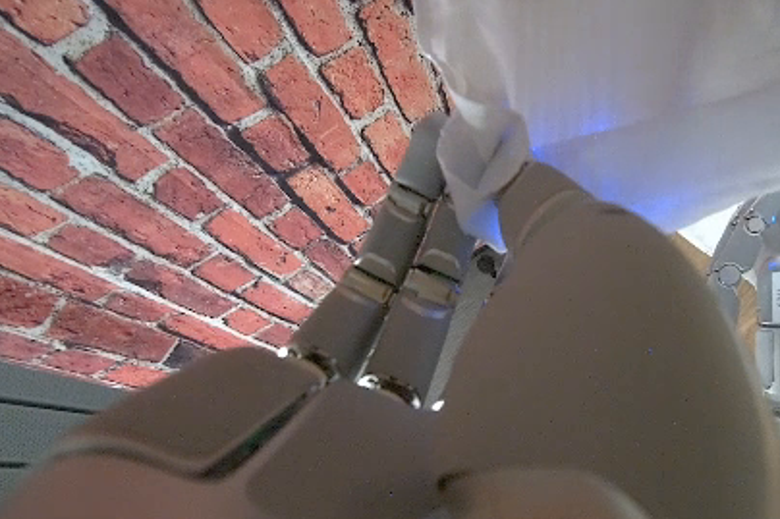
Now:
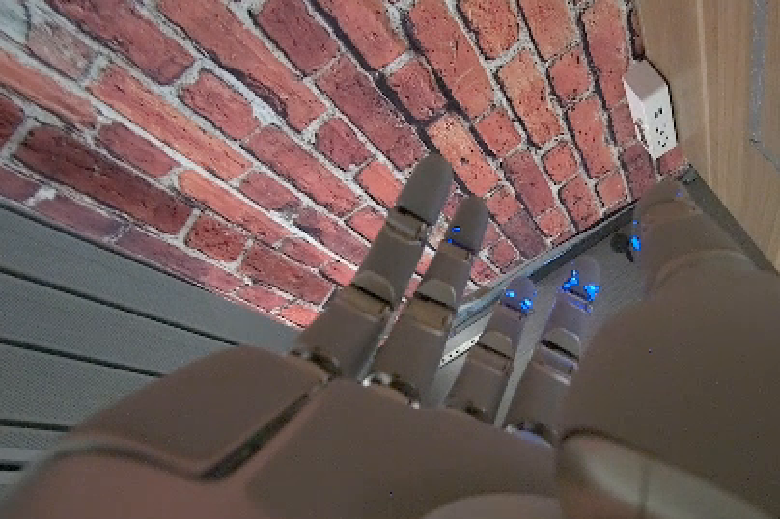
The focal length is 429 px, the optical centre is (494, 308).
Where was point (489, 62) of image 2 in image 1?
[354, 122]
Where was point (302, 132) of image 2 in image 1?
[136, 182]
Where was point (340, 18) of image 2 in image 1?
[185, 72]
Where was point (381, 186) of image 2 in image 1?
[235, 233]
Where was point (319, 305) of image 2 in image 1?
[158, 362]
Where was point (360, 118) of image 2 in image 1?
[209, 169]
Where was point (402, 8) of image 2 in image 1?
[258, 68]
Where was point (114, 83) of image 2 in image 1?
out of view
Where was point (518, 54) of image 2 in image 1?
[383, 116]
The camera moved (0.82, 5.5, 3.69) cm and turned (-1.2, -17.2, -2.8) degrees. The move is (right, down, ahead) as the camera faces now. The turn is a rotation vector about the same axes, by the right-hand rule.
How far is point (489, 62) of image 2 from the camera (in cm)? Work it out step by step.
Same point in image 1: (354, 122)
Lens distortion: small, but non-square pixels can throw off triangulation
Depth ≈ 62.1 cm
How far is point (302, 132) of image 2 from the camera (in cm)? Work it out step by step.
Same point in image 1: (136, 182)
Lens distortion: small, but non-square pixels can throw off triangulation
Depth ≈ 61.0 cm
